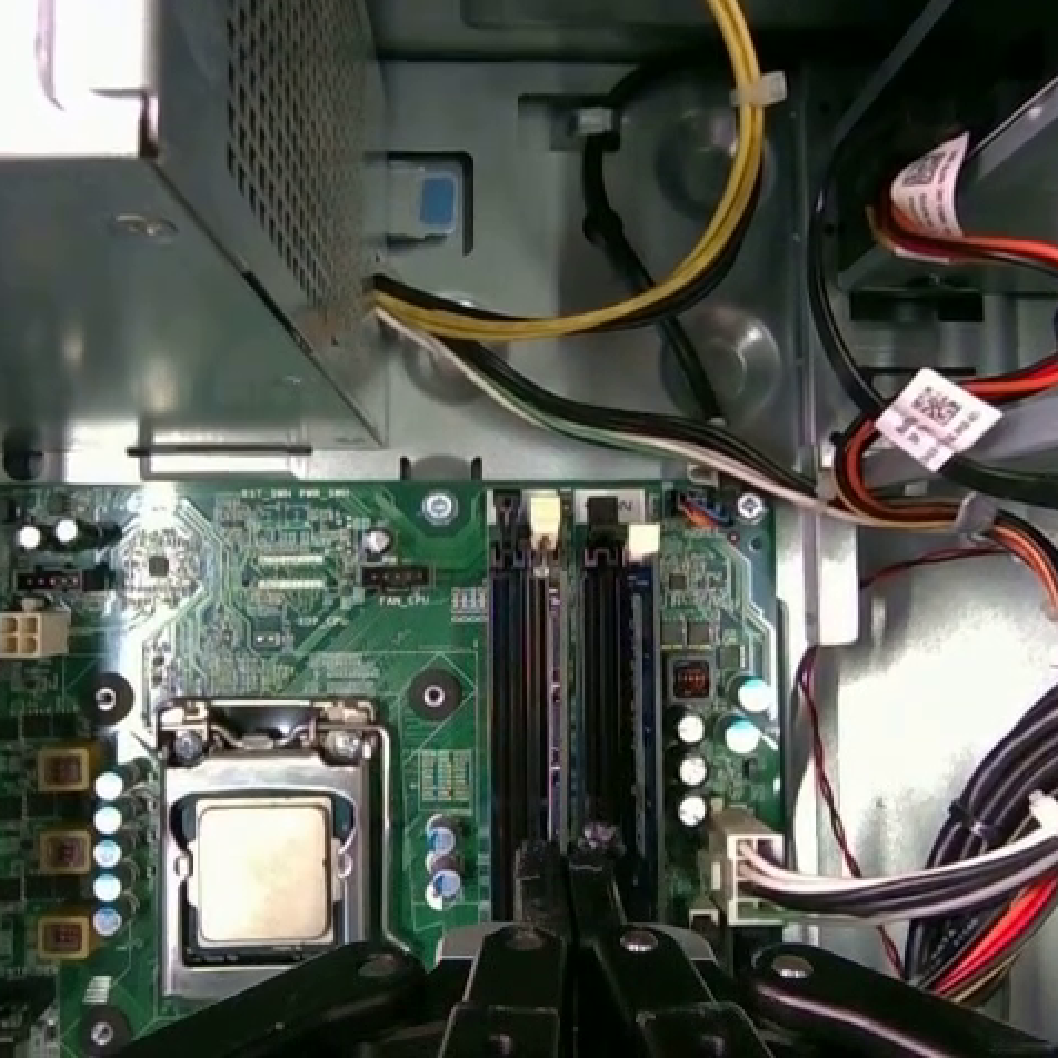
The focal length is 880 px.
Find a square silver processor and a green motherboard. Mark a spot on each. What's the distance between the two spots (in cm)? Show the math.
Square silver processor: at (258, 885), depth ≈ 19.7 cm
Green motherboard: at (150, 745), depth ≈ 20.2 cm
Gap in the image plane ≈ 4.0 cm
Depth gap = 20.2 - 19.7 = 0.5 cm
Distance = √(gap in the image plane² + depth gap²) = √(4.0² + 0.5²) = 4.0 cm
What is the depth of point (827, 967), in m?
0.10
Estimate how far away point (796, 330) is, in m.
0.22
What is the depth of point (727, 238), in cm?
16.0
